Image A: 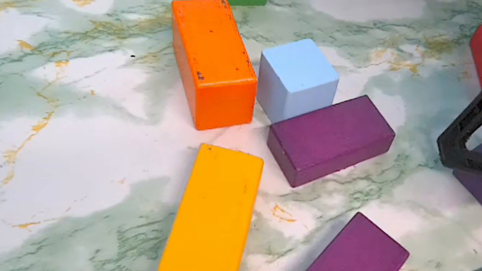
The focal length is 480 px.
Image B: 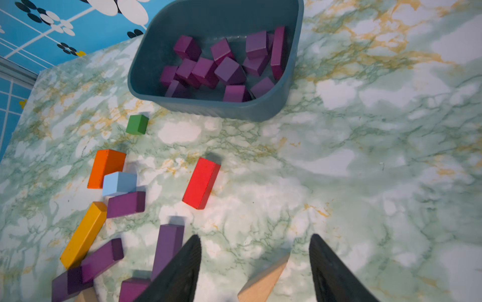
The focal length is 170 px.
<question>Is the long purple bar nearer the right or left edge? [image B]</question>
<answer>left</answer>
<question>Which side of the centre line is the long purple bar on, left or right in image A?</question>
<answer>right</answer>
